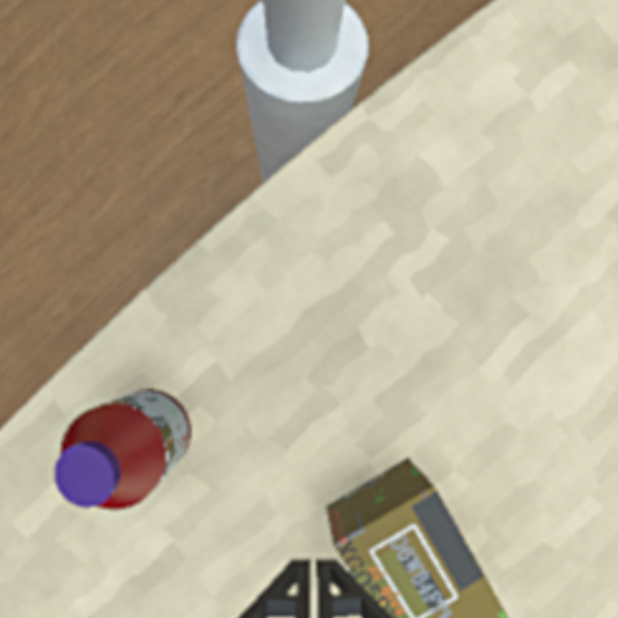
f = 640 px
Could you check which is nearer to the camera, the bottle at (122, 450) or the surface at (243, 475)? The bottle at (122, 450).
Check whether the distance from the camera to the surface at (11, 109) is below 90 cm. No.
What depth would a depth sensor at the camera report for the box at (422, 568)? 34.1 cm.
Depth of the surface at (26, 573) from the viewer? 41.8 cm.
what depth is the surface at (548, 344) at 43.5 cm.
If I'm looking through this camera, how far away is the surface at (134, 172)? 119.5 cm.
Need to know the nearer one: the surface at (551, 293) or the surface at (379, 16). The surface at (551, 293).
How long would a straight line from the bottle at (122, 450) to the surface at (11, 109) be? 114.5 cm.
